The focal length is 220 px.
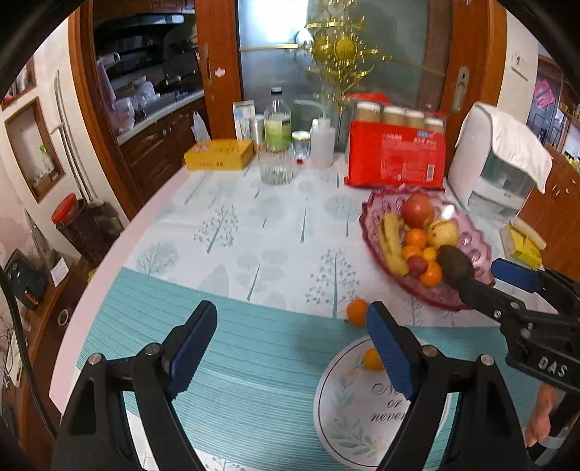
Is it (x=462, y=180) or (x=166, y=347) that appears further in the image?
(x=462, y=180)

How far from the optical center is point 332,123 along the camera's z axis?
599 mm

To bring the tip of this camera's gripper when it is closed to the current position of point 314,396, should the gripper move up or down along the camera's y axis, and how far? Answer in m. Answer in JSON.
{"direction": "down", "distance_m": 0.154}

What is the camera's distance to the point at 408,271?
305 millimetres

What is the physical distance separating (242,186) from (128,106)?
119.5 cm

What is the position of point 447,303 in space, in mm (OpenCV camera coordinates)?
(215, 78, 238)

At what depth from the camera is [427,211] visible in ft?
1.15

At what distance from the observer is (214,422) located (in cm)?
20.2

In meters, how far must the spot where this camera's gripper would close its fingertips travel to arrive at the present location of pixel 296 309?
0.19

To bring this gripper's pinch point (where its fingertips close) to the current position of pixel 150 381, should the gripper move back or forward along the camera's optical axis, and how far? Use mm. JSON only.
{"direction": "back", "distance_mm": 76}

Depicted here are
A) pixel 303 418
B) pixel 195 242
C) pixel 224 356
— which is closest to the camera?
pixel 303 418

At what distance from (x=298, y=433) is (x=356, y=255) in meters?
0.29

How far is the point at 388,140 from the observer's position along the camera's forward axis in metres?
0.42

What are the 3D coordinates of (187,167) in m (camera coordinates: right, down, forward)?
(-0.295, -0.228, 0.576)

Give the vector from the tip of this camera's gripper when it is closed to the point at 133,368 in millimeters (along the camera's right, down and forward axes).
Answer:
(-57, 10, -73)

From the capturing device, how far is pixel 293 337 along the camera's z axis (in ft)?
0.93

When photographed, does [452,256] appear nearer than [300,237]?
Yes

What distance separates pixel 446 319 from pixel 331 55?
668 millimetres

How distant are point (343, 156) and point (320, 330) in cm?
51.8

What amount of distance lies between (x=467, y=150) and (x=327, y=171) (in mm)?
402

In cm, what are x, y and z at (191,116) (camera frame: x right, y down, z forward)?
(-79.8, -105.8, 148.6)

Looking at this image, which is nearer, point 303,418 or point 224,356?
point 303,418

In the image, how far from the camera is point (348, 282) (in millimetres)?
342

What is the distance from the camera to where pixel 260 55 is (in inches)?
18.45

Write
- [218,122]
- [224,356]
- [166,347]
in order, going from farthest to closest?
1. [218,122]
2. [224,356]
3. [166,347]

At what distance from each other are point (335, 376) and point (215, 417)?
0.540 feet

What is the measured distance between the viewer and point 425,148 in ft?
1.42
